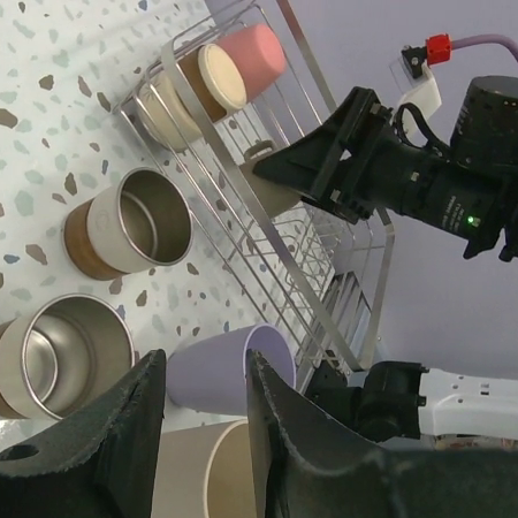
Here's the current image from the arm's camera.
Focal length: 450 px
Does the pink cup at pixel column 253, row 48 lie left or right of the jaws?
A: right B: left
A: right
Distance from the jaw tips to the pink cup at pixel column 253, row 48 along the approach axis?
A: 7 in B: 30 in C: 14 in
C: 14 in
What is the current distance between the fingertips and the tan cup at pixel column 205, row 488?
A: 6 in B: 10 in
A: 6 in
How much do the fingers need to go left or right to get in line with the mug at pixel column 138, row 230?
A: 3 in to the left B: 3 in to the right
A: 3 in to the left
Does the TCP fall short of the mug at pixel column 138, row 230 after 10 in along its heading?
A: Yes B: No
B: No
